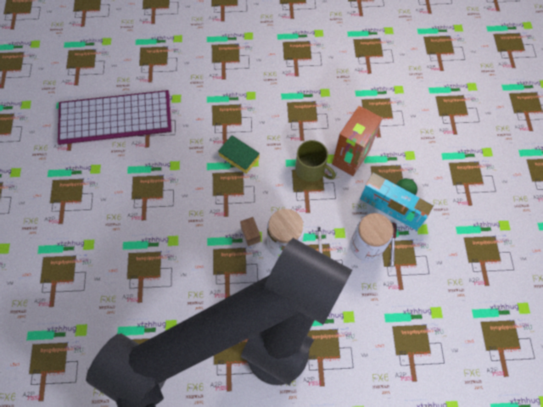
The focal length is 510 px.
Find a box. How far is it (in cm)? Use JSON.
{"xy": [395, 202], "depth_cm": 121.4}
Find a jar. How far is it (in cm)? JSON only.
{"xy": [283, 230], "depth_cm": 113.2}
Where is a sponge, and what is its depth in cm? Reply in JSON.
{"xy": [238, 153], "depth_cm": 132.6}
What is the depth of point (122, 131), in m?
1.36
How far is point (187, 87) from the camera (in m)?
1.44
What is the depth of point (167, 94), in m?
1.41
